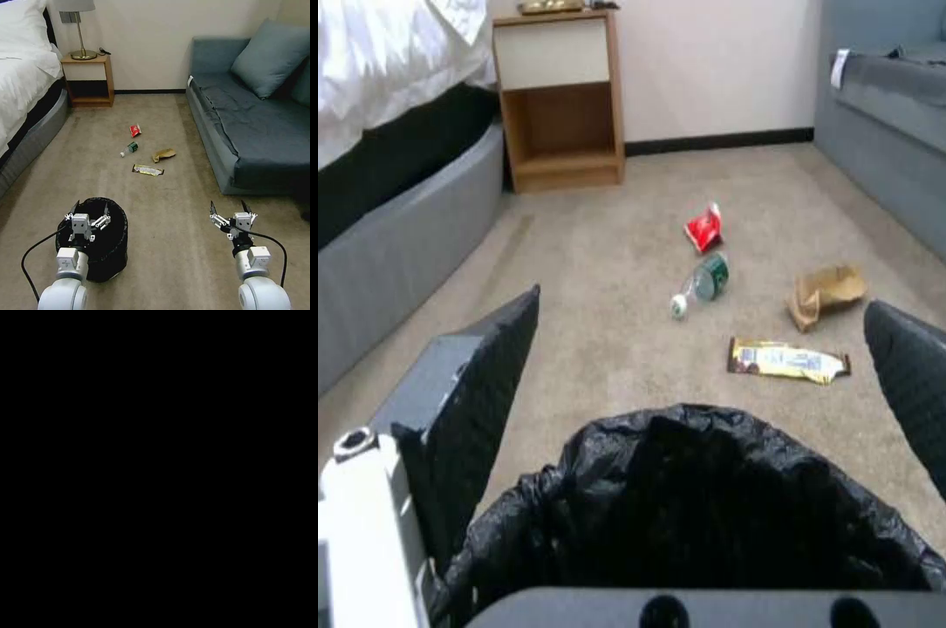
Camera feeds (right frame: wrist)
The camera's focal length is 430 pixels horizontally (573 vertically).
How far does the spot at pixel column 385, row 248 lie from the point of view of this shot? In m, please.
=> Looks like 0.915 m.
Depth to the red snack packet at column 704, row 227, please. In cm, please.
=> Around 111.3 cm.
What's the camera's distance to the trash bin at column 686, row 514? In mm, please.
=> Roughly 243 mm from the viewpoint.
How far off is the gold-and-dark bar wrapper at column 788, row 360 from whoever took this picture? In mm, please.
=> About 738 mm.
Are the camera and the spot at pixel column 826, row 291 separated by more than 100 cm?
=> No.
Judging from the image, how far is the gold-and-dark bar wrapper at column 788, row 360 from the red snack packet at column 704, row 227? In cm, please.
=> roughly 44.9 cm
